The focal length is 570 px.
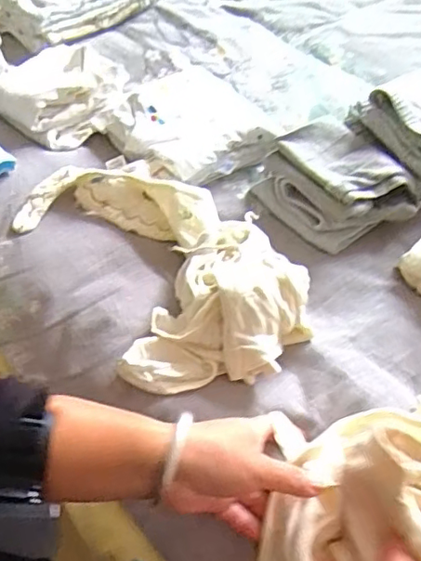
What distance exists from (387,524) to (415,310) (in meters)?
0.261

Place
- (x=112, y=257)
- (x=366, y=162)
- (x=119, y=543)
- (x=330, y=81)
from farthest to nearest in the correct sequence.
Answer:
1. (x=330, y=81)
2. (x=366, y=162)
3. (x=112, y=257)
4. (x=119, y=543)

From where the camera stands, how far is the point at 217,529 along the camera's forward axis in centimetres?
42.4

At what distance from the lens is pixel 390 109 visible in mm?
648

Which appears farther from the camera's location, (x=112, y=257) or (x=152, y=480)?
(x=112, y=257)

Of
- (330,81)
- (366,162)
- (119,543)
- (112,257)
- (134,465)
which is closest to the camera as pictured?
(134,465)

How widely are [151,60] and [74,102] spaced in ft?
0.579

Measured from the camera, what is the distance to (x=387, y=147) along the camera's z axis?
650 millimetres

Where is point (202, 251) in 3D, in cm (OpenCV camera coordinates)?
(-0.9, -2.7, 51.7)

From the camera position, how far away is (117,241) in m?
0.546

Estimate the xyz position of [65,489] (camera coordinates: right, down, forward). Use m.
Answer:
(-0.089, 0.128, 0.339)

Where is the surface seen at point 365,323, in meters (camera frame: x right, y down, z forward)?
(0.145, 0.041, 0.550)

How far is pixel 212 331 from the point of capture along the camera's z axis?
1.572 ft

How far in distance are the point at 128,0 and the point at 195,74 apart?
20.4 cm

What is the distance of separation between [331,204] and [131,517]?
35.6cm

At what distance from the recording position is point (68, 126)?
0.641 metres

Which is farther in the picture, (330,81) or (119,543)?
(330,81)

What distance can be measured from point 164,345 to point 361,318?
7.89 inches

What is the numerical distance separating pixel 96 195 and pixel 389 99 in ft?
1.126

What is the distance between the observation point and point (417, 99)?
651mm

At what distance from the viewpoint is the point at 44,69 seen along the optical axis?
27.25 inches

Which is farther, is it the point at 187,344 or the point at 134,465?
the point at 187,344

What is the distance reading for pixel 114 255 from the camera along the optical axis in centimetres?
53.8
